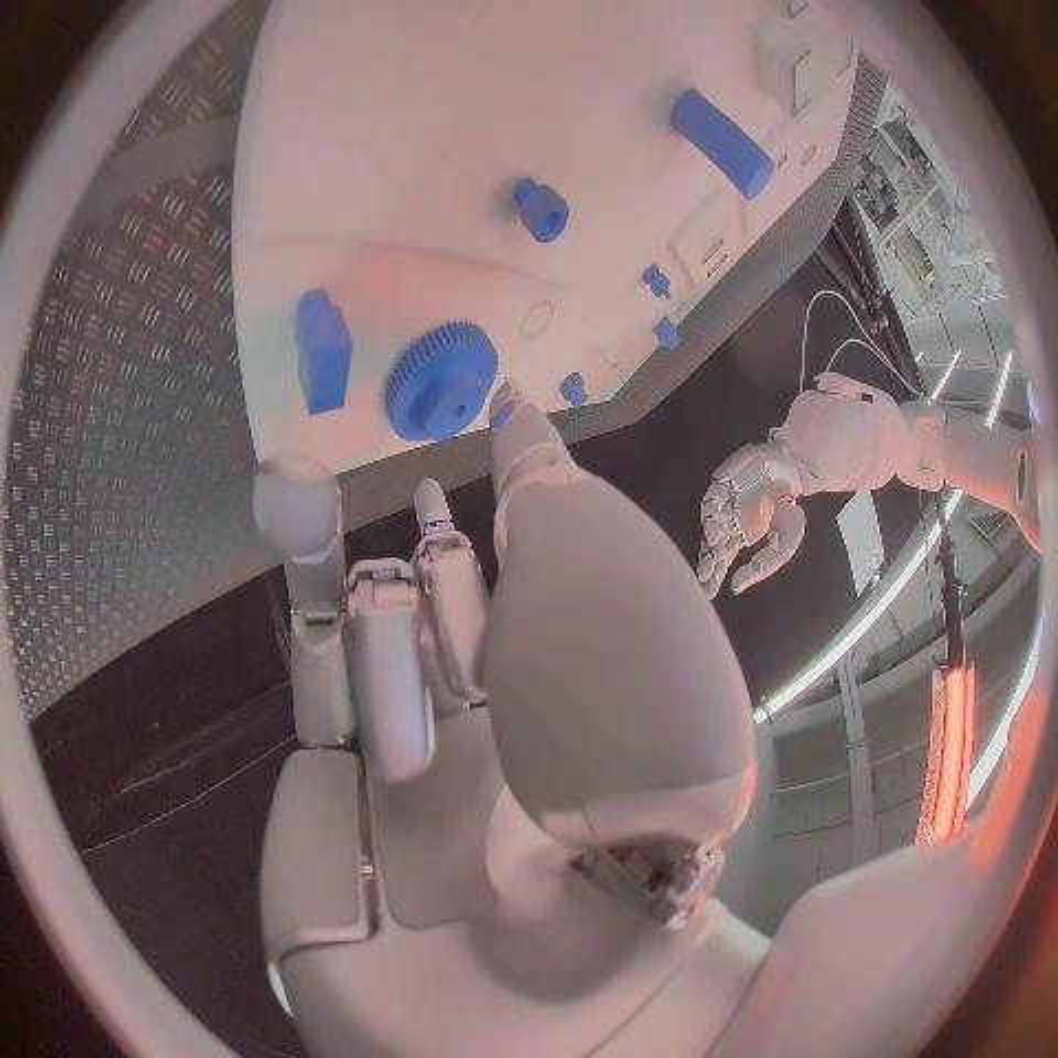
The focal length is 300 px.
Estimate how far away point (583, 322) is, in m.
0.185
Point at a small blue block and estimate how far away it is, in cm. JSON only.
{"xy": [322, 351], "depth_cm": 6.1}
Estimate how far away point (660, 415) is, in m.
0.945
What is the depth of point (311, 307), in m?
0.064
